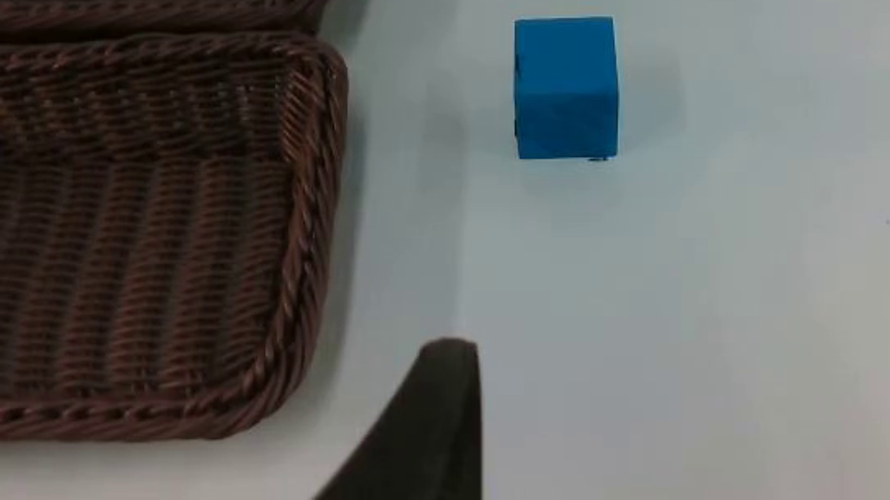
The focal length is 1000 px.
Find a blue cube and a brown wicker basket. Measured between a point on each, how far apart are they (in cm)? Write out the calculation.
Blue cube: pixel (566, 82), depth ≈ 45.5 cm
Brown wicker basket: pixel (169, 163), depth ≈ 48.6 cm
Difference across the image ≈ 19.4 cm
Depth difference = 48.6 − 45.5 = 3.1 cm
Straight-line distance = √(difference across the image² + depth difference²) = √(19.4² + 3.1²) = 19.6 cm
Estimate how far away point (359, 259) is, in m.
0.456
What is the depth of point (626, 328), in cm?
42.5
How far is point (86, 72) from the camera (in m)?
0.468
